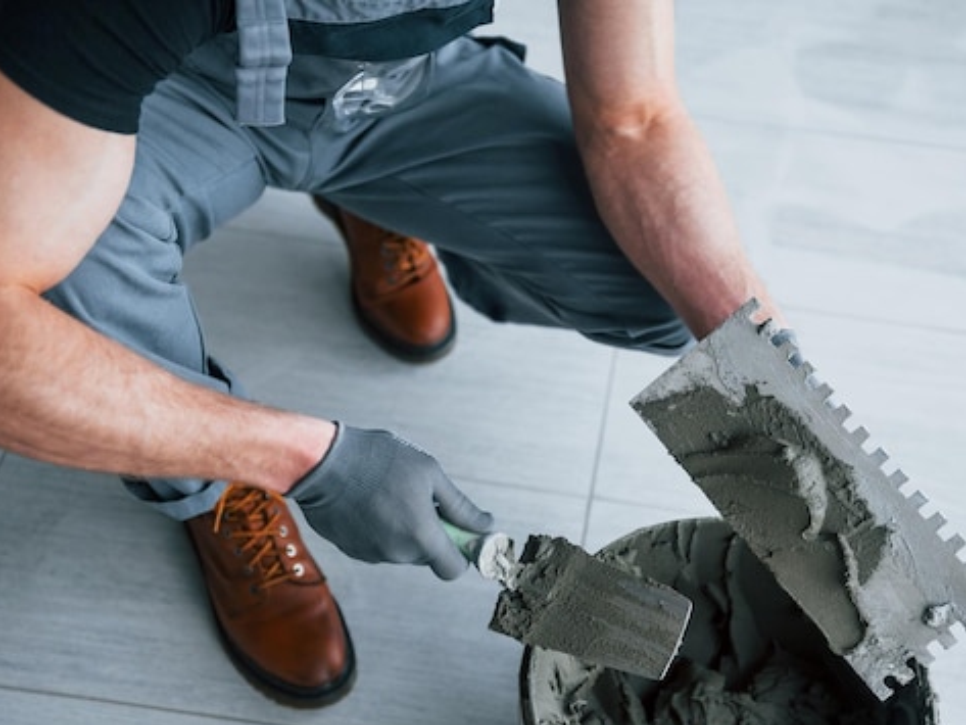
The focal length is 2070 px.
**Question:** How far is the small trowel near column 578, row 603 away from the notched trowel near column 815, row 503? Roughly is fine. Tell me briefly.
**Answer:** 0.2 m or so.

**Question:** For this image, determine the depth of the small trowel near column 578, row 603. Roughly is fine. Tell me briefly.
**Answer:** 1.4 m.

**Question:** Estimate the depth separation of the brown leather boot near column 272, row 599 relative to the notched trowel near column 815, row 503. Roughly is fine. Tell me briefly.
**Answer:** Roughly 0.3 m farther from the camera.

